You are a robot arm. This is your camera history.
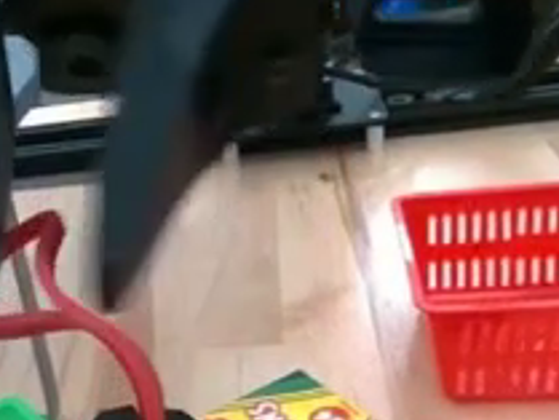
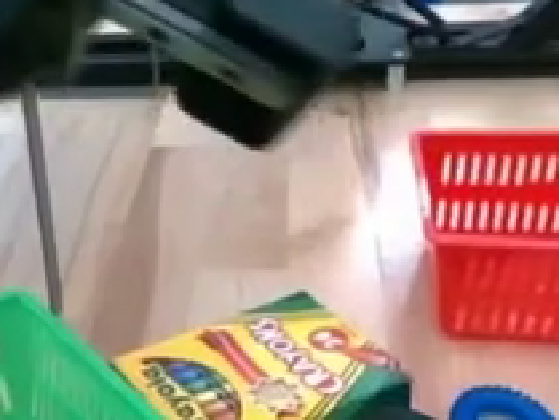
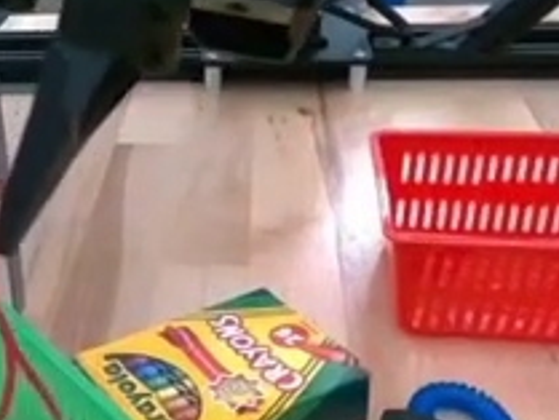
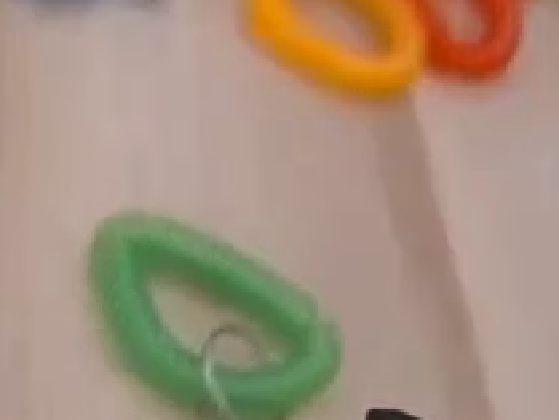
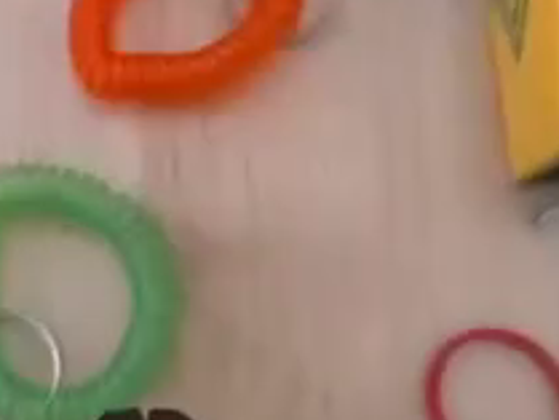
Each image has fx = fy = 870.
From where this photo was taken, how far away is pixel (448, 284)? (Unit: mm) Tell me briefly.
About 173 mm from the camera.
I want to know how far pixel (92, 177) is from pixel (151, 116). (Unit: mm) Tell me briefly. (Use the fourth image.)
approx 27 mm
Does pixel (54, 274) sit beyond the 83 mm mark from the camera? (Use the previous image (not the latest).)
yes
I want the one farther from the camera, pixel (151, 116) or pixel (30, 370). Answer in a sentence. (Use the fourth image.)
Pixel (151, 116) lies farther out.
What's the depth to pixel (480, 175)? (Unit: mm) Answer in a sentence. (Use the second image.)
Pixel (480, 175) sits about 484 mm away.
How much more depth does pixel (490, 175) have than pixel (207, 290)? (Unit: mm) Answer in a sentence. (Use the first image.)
Pixel (490, 175) sits 113 mm further back.
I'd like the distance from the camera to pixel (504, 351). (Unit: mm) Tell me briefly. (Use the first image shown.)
Depth: 389 mm.
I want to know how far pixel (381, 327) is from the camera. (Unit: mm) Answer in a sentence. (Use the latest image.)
I'd say 170 mm.
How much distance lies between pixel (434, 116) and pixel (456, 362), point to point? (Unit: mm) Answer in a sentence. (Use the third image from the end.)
The distance is about 277 mm.
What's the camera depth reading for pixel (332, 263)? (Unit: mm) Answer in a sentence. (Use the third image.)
I'd estimate 472 mm.
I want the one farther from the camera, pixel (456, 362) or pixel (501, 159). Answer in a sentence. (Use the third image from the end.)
I'd go with pixel (501, 159).
